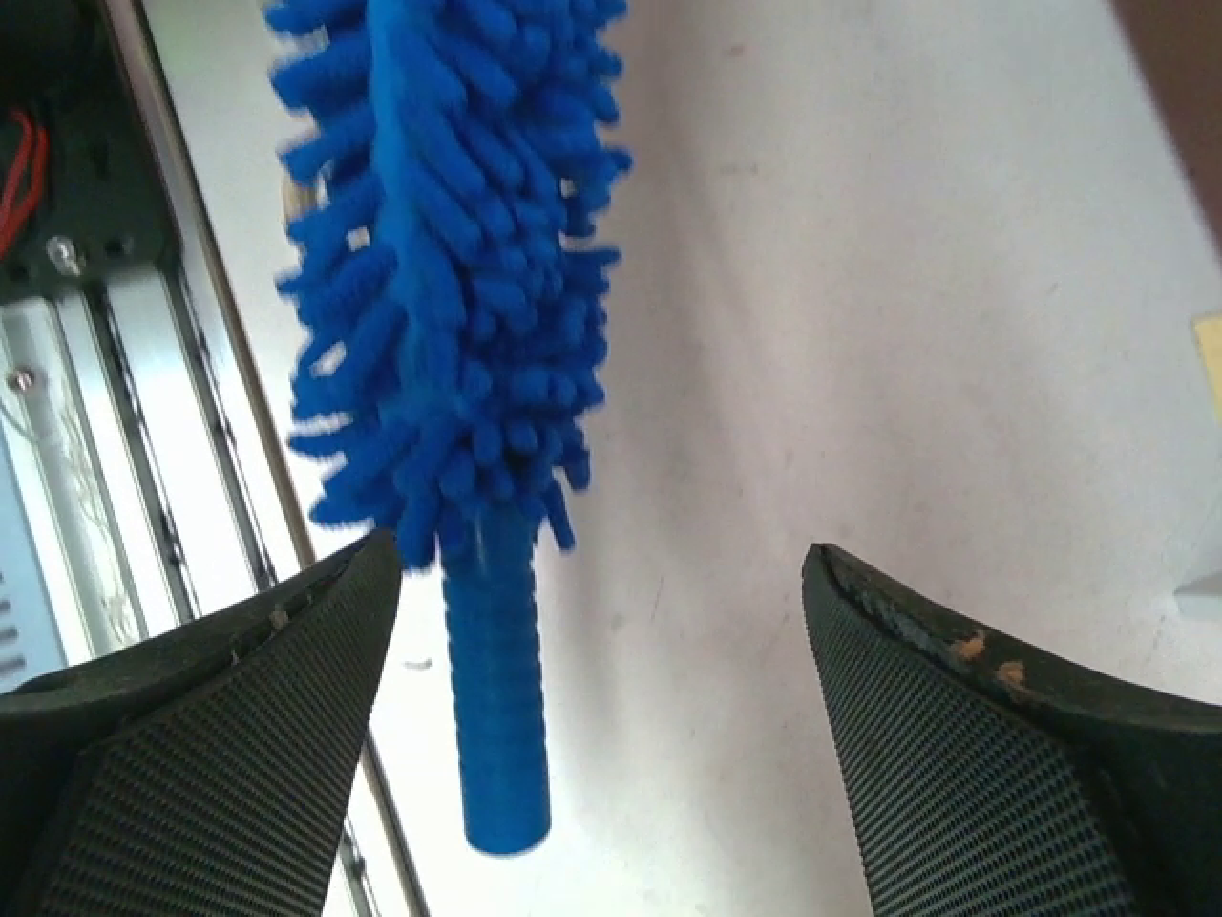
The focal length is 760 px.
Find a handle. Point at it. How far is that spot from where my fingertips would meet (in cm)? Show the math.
Where the fingertips would meet: pixel (601, 555), depth ~ 14.9 cm
Handle: pixel (489, 581), depth ~ 18.2 cm
Ahead = object depth - fingertip depth = 18.2 - 14.9 = 3.3 cm
Right of the fingertips ~ -2.7 cm
Down from the fingertips ~ 1.0 cm
Total distance = sqrt(ahead**2 + right**2 + down**2) = sqrt(3.3**2 + (-2.7)**2 + 1.0**2) = 4.4 cm
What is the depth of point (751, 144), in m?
0.331
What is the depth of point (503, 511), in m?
0.179
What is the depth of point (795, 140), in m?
0.334
